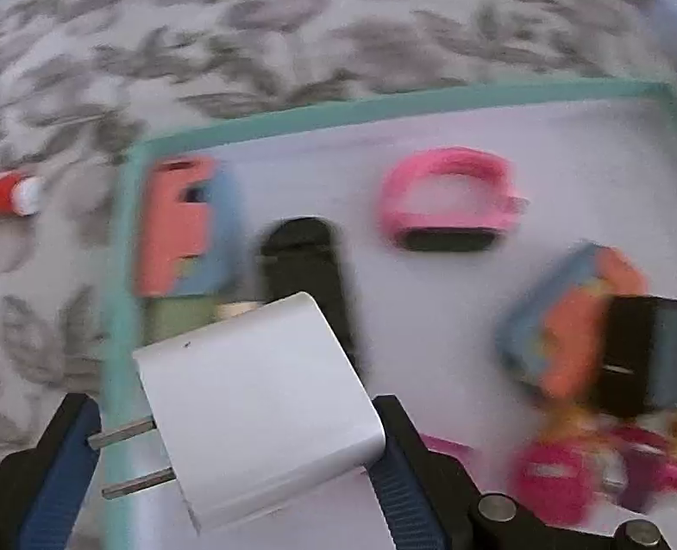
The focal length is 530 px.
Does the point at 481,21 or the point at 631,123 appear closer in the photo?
the point at 631,123

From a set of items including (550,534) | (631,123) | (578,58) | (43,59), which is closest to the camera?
(550,534)

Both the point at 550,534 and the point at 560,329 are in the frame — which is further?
the point at 560,329

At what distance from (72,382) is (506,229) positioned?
0.207 m

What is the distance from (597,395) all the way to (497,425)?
43 mm

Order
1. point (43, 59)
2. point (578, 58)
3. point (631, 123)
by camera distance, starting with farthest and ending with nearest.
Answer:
point (43, 59)
point (578, 58)
point (631, 123)

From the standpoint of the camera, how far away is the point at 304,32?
30.7cm

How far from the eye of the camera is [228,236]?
0.747ft

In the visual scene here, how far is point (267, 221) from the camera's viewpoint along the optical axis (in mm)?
246

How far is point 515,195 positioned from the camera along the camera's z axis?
231mm

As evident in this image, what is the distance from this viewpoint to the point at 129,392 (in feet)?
0.639

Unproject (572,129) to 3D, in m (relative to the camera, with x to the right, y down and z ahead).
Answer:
(0.131, -0.076, 0.263)

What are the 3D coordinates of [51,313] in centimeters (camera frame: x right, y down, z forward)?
(-14.0, 2.0, 23.2)

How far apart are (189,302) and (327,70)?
0.161m

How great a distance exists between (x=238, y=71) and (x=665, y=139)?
25.6 cm

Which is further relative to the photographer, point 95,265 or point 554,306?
point 95,265

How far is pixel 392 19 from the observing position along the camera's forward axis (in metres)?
0.309

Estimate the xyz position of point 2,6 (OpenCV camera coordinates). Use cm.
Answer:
(-29.0, -24.6, 36.0)

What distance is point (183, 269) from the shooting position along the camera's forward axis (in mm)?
217

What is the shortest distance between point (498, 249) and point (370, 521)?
0.129 metres

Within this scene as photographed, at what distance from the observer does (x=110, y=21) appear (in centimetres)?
32.7

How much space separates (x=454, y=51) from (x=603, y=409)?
0.705 ft

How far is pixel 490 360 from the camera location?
0.214 meters
